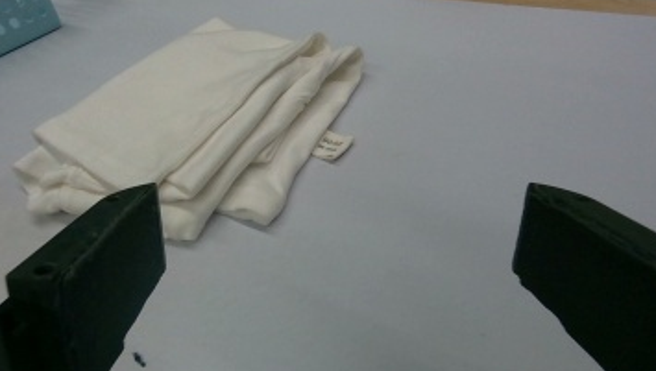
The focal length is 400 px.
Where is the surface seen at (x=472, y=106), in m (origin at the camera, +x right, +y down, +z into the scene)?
(0.087, -0.049, 0.249)

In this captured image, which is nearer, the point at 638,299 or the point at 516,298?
the point at 638,299

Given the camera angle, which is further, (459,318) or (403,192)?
(403,192)

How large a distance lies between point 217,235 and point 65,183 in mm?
92

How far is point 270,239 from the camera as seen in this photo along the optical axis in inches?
7.41

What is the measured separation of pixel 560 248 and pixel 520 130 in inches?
6.59

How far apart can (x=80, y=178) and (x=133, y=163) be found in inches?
1.31

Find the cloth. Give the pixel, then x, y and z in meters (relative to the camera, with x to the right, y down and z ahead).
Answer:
(198, 122), at (-0.072, -0.035, 0.218)

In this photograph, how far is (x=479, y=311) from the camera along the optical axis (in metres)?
0.16

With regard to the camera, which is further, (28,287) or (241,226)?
(241,226)

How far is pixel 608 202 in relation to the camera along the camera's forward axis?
7.47 inches

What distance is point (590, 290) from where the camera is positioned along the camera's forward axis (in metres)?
0.08

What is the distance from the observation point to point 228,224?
0.20m

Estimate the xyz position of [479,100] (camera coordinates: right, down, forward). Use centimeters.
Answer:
(9.3, -5.3, 25.3)

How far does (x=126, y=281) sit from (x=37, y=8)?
0.44 meters

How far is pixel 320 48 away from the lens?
27.7cm

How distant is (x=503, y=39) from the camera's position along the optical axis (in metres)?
0.30

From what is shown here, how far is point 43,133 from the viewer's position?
221mm
